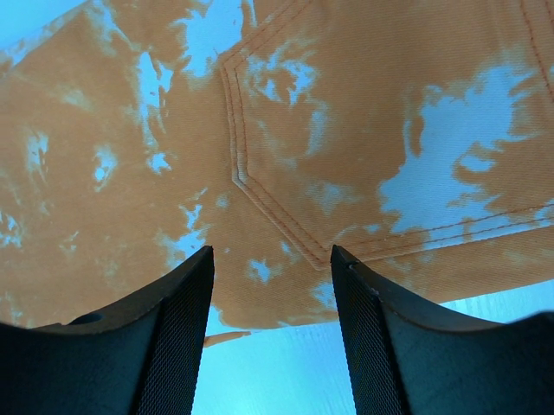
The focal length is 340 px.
camera to pixel x=118, y=275 distance pls
Use inches. Digits only.
10.1

Compared with pixel x=412, y=330, is pixel x=445, y=153 farther from the camera?
yes

Where along the depth axis is the stitched pocket at x=303, y=130, counting from the camera? Use inches. Digits only.
7.3

Which one's further back, pixel x=128, y=14 or pixel x=374, y=26?
pixel x=128, y=14

Tell me how far into the scene pixel x=250, y=280 sits, measured from the camera. Use inches. Digits only.
8.4

Tell me if pixel x=34, y=394 is nearer to the camera than 1 inch.
no

